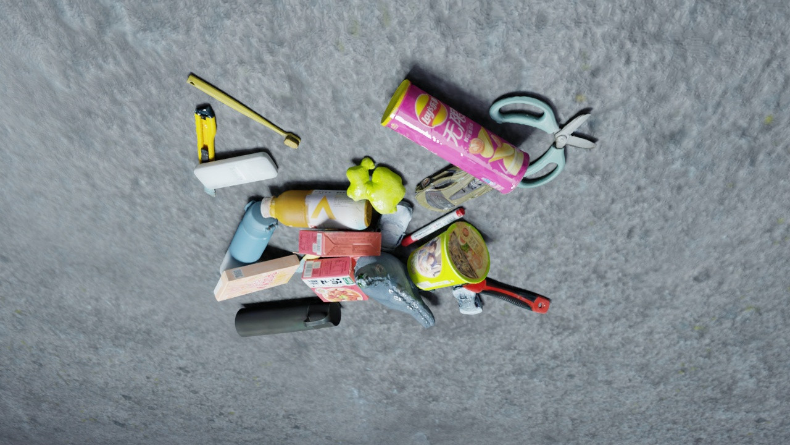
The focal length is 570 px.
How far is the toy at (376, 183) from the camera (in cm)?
93.0
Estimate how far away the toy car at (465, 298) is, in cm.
117.0
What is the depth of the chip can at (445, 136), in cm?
80.7
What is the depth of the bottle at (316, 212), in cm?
98.1
